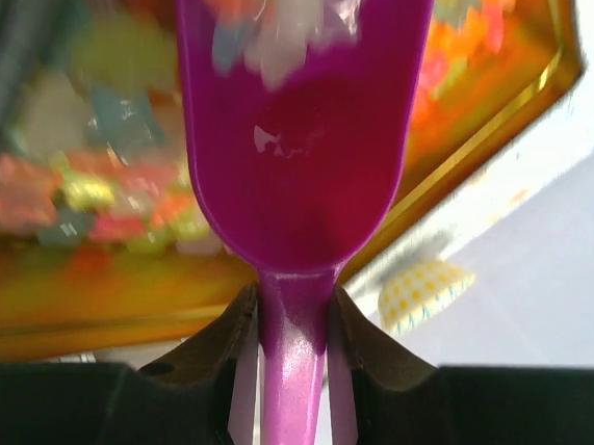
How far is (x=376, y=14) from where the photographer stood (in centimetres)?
10.4

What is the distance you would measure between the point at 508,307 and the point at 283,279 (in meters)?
0.492

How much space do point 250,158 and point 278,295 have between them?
41mm

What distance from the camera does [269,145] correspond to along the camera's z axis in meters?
0.117

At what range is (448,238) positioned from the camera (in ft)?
1.535

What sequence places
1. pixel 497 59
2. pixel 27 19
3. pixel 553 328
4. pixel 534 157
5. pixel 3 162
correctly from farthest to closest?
pixel 553 328, pixel 534 157, pixel 497 59, pixel 3 162, pixel 27 19

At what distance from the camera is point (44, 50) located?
4.00 inches

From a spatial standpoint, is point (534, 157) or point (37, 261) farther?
point (534, 157)

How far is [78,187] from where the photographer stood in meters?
0.138

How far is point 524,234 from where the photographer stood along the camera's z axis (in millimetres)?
527

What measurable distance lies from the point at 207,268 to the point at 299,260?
0.093 m

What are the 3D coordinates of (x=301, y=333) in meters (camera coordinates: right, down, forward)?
(0.001, 0.035, 0.127)

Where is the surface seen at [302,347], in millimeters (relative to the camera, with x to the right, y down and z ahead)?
(2, 40, 129)

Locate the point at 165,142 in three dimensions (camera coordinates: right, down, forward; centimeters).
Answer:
(-4.5, -2.7, 14.2)

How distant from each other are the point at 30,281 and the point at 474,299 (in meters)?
0.520

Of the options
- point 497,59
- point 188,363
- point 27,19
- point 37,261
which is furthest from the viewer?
point 497,59

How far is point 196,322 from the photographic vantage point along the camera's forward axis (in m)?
0.180

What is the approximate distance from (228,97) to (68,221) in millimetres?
82

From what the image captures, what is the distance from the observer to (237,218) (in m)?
0.117

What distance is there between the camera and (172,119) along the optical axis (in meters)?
0.136

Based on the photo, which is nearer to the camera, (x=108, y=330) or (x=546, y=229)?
(x=108, y=330)

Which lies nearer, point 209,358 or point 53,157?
point 209,358

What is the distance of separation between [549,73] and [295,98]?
22.6cm
